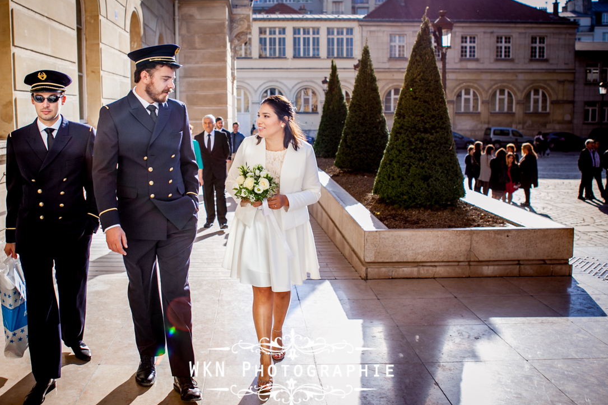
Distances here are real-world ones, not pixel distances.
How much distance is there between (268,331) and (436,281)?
10.2 feet

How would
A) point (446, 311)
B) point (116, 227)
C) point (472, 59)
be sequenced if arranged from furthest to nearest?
1. point (472, 59)
2. point (446, 311)
3. point (116, 227)

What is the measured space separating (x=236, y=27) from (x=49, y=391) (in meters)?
17.8

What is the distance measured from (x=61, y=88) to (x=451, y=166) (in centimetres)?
577

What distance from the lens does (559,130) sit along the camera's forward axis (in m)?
48.0

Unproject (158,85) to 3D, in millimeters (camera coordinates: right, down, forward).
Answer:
(-975, -784, 3838)

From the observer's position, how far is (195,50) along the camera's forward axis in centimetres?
1704

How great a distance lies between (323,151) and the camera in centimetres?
1927

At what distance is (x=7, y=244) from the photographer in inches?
159

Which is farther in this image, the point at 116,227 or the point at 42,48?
the point at 42,48

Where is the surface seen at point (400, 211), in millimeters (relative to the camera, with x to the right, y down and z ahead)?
(1381, 133, 8274)

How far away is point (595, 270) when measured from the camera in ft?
24.3

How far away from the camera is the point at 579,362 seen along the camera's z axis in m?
4.52

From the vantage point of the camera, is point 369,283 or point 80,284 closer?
point 80,284

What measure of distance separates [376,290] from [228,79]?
13.2m

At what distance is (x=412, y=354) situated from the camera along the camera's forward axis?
4631 mm

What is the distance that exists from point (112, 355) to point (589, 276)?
5661 millimetres

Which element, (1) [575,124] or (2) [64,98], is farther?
(1) [575,124]

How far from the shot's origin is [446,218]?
308 inches

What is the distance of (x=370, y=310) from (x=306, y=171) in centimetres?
200

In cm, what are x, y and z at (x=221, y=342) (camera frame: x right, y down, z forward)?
(-70, 119, 486)

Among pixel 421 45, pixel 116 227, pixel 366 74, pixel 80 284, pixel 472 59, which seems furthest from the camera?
pixel 472 59

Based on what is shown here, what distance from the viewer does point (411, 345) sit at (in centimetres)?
481
